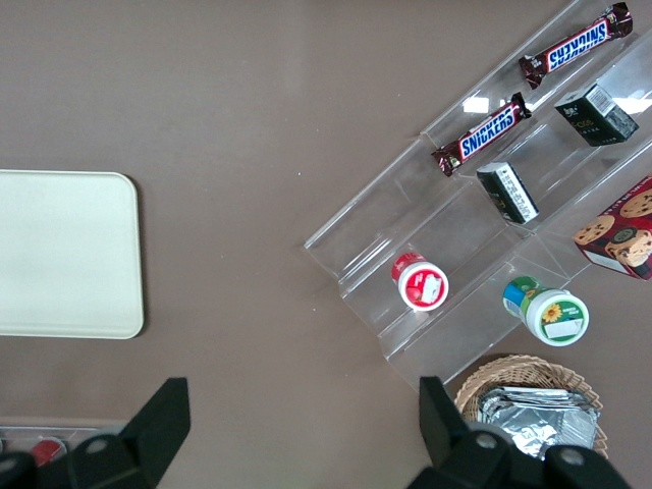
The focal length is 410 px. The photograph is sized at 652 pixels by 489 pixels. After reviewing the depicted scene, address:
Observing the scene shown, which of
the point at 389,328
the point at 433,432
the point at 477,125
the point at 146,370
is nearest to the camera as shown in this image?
the point at 433,432

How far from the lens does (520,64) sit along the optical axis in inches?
21.67

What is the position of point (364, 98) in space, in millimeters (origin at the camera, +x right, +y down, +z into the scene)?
(45, -204, 574)

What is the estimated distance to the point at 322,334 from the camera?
63.4 centimetres

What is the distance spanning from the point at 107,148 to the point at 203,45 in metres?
0.205

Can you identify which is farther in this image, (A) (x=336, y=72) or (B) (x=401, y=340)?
(A) (x=336, y=72)

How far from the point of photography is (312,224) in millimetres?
607

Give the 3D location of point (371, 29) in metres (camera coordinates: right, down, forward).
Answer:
(0.054, -0.292, 0.558)

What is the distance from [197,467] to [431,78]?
71.9 centimetres

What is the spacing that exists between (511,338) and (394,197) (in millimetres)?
293

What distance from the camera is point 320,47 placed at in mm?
563

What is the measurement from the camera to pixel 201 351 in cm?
64.8

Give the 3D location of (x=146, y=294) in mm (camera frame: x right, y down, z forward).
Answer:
(-290, 83, 632)

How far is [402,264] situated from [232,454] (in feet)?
1.551

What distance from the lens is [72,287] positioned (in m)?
0.634

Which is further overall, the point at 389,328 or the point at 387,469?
the point at 387,469

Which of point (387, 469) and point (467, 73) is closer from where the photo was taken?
point (467, 73)

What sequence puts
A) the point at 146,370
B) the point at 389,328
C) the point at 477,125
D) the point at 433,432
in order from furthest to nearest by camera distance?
the point at 146,370 → the point at 389,328 → the point at 477,125 → the point at 433,432

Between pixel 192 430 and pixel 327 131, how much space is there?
530mm

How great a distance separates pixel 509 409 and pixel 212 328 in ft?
1.531

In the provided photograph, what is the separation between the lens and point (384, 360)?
63.8 centimetres

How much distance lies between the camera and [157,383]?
0.660 m

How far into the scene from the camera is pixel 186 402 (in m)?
0.138
